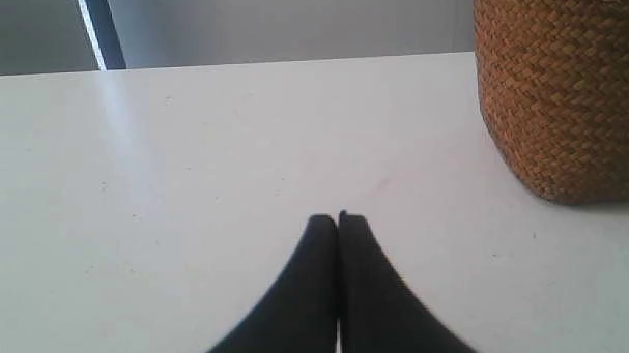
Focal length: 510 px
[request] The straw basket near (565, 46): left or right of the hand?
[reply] Right
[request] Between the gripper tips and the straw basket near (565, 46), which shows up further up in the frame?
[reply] The straw basket near (565, 46)
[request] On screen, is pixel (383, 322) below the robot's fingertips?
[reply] Yes
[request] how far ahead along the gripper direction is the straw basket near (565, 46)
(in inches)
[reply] 9.5 in
